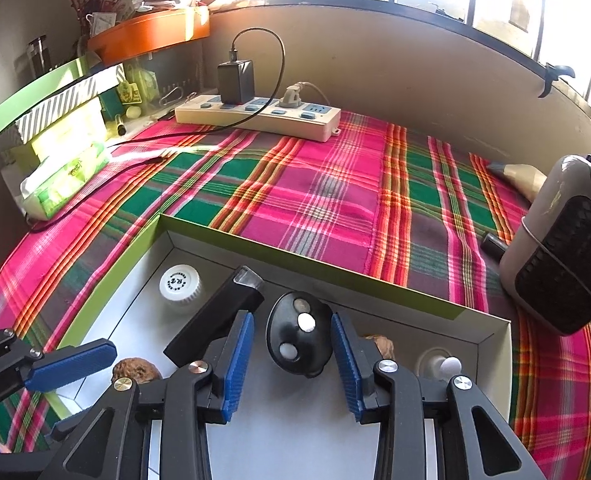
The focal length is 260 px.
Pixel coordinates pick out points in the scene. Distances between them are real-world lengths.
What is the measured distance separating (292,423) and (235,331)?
0.062 meters

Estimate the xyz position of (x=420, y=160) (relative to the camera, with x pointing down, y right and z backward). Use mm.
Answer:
(-104, 161, -294)

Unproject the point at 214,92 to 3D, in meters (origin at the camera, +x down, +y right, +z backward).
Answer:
(-0.326, -0.174, -0.479)

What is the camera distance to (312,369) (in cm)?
11.8

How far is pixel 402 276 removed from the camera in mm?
172

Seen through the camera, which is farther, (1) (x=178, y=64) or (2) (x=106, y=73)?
(1) (x=178, y=64)

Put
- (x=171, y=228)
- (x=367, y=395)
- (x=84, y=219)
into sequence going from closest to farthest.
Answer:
(x=367, y=395) < (x=171, y=228) < (x=84, y=219)

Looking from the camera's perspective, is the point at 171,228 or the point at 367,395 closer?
the point at 367,395

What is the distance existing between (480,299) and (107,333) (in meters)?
0.270

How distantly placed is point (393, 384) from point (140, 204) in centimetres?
25.2

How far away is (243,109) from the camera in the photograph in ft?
1.046

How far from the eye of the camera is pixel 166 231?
0.169 meters

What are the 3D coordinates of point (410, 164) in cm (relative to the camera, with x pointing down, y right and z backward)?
(-9.3, 13.9, -28.2)

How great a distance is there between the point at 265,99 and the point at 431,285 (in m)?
0.339

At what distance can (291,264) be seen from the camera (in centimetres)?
14.3

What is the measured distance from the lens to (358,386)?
0.069 metres

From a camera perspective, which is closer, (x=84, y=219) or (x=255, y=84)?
(x=84, y=219)

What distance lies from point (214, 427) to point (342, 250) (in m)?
0.144

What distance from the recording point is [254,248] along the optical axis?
0.145 metres

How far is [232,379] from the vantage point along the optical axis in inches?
2.86

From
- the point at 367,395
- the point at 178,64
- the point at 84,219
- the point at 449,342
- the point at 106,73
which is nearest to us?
the point at 367,395

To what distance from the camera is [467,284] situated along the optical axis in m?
0.168

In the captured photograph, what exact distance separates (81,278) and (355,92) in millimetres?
491
